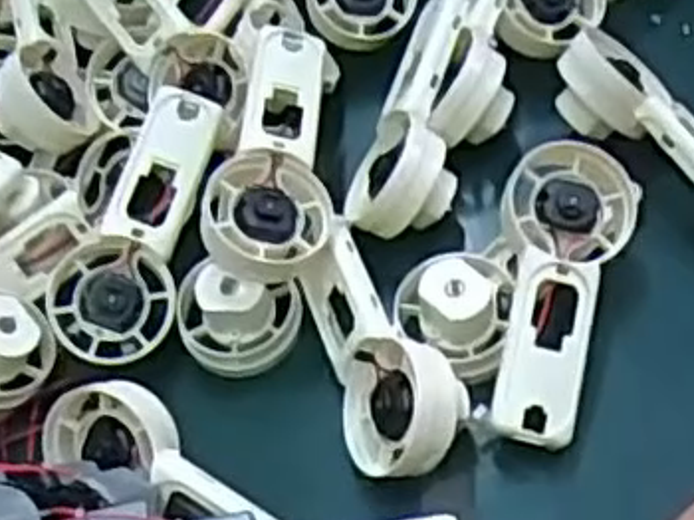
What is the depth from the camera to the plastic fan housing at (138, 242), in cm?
38.6
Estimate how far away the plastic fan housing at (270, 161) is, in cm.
38.5
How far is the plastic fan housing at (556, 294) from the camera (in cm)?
35.4
